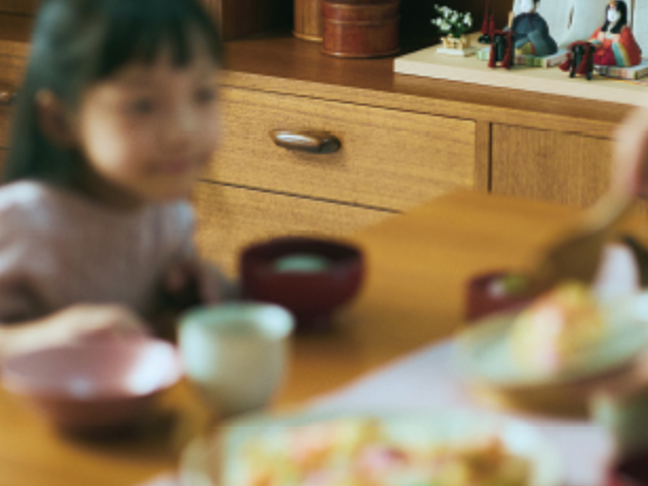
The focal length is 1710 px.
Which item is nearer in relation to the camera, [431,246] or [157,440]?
[157,440]

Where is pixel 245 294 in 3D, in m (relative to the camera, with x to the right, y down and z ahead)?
(-0.08, 0.05, 1.65)

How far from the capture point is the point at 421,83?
2897 millimetres

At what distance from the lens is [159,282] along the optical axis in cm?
169

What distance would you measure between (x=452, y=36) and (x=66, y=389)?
1.78 metres

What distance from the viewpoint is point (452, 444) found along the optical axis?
1223mm

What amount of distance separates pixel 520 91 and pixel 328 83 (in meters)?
0.32

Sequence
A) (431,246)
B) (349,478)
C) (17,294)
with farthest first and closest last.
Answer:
(431,246) → (17,294) → (349,478)

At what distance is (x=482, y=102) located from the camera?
2774mm

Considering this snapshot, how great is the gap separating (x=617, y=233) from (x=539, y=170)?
3.23ft

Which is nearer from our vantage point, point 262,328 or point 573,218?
point 262,328

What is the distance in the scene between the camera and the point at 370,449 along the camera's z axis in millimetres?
1217

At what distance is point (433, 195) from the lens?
2.84m

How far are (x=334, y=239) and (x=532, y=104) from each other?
109cm

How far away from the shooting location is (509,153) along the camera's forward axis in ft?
9.06

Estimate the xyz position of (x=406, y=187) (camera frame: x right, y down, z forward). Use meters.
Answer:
(0.14, -0.09, 2.86)

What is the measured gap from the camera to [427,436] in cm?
129

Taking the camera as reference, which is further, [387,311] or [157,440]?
[387,311]

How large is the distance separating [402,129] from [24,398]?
5.15 ft

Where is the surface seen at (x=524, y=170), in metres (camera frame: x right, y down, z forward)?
(0.32, -0.12, 2.76)

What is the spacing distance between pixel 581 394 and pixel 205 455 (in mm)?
315

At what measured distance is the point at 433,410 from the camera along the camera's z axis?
1.33 m

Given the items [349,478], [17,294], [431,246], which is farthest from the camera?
[431,246]
